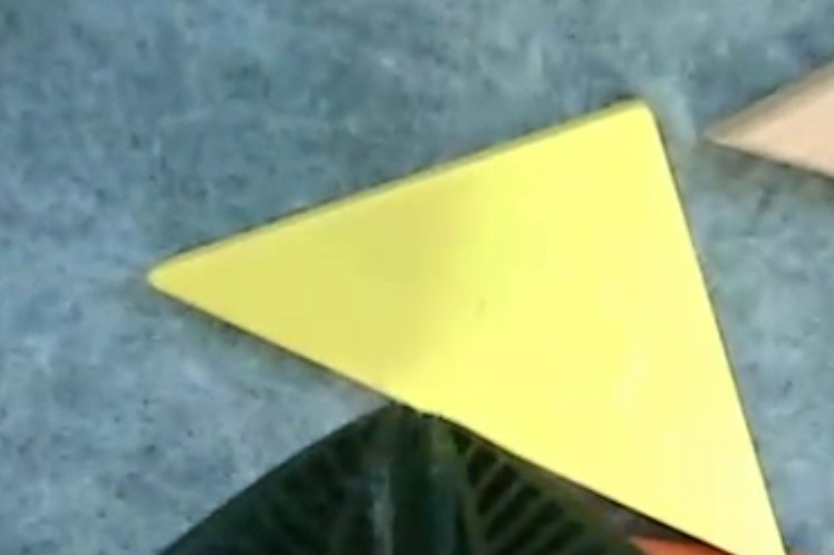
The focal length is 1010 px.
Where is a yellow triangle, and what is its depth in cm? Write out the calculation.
Pixel: (515, 289)
Edges: (467, 425), (612, 109)
Apparent size = sqrt((612 - 467)^2 + (425 - 109)^2) = 348 px
Physical size ≈ 4.6 cm
Depth = focal length * physical size / apparent size = 1010 * 4.6 / 348 = 13.4 cm
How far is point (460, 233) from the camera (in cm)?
12.9
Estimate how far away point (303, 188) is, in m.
0.137
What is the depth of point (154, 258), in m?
0.139
